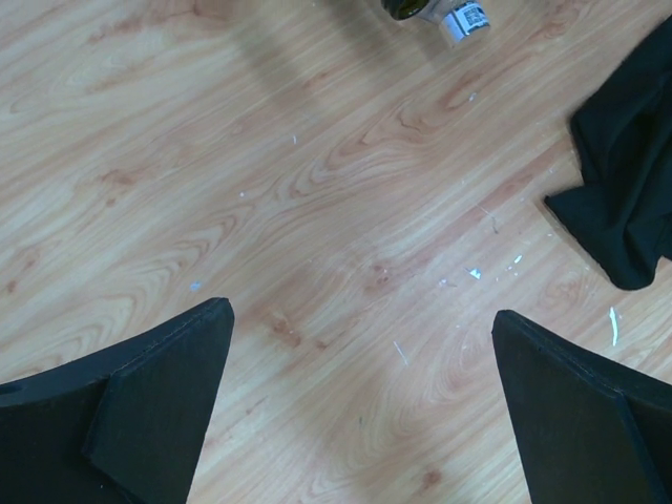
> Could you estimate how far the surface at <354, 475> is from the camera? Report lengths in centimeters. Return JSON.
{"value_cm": 35.9}
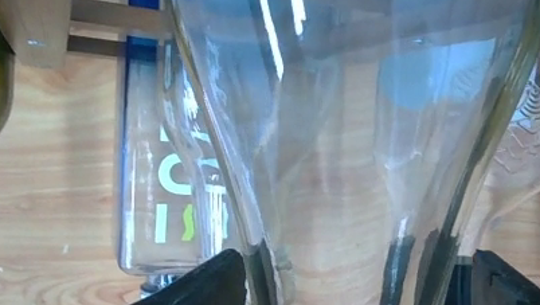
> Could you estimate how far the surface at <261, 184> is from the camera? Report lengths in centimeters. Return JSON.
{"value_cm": 10.4}
